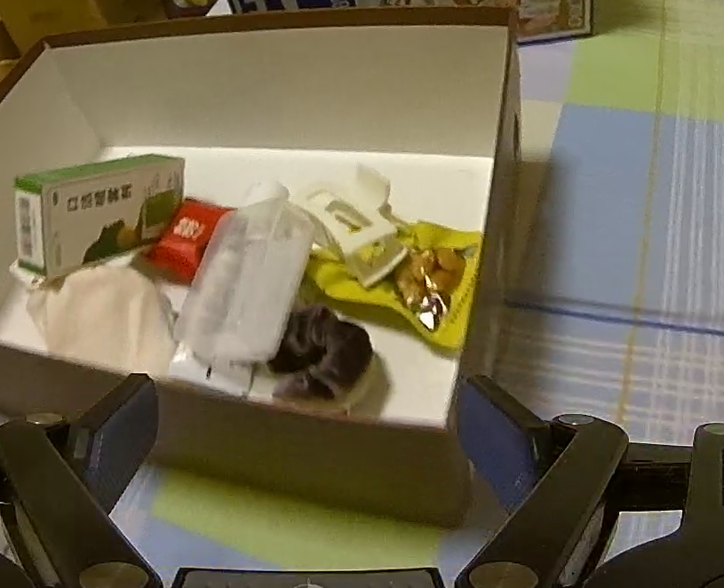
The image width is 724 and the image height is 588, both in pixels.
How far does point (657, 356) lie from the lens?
326 mm

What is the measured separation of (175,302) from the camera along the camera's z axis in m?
0.403

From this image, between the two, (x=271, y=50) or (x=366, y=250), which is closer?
(x=366, y=250)

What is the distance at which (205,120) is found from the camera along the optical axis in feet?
1.500

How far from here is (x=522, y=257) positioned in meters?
0.380

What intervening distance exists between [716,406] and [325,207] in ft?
0.789

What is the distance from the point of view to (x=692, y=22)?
1.571 feet

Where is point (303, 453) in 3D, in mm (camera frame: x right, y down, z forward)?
(-22, 61, 249)

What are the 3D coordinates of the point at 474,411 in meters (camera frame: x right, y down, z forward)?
(0.021, 0.022, 0.122)

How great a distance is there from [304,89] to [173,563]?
29.4cm

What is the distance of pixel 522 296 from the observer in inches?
14.38

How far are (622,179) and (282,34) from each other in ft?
0.762

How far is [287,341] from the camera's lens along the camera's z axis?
1.101 ft

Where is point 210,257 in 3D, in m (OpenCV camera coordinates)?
(-0.084, -0.020, 0.363)

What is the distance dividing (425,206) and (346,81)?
0.092 m

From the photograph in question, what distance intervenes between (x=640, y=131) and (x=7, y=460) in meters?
0.436

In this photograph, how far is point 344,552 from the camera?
0.296 meters

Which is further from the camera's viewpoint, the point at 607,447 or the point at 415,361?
the point at 415,361

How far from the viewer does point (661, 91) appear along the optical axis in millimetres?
437

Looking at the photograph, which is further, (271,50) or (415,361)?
(271,50)

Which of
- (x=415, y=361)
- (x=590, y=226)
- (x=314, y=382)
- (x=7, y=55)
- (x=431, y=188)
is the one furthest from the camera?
(x=7, y=55)

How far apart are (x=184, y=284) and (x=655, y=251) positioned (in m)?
0.290

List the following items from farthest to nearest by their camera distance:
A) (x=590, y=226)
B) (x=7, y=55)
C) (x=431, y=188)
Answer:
1. (x=7, y=55)
2. (x=431, y=188)
3. (x=590, y=226)
